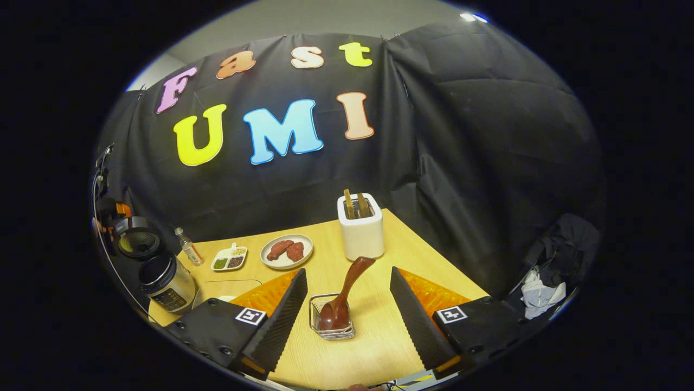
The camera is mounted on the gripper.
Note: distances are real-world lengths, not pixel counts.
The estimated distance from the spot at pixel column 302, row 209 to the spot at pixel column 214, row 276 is 565 millimeters.
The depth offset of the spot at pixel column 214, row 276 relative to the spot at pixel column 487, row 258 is -172 millimeters.
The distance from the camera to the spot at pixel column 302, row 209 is 857 millimeters.
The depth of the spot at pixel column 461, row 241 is 716 millimeters.
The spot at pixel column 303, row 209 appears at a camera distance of 859 millimeters.
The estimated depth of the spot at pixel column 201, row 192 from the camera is 659 millimeters.
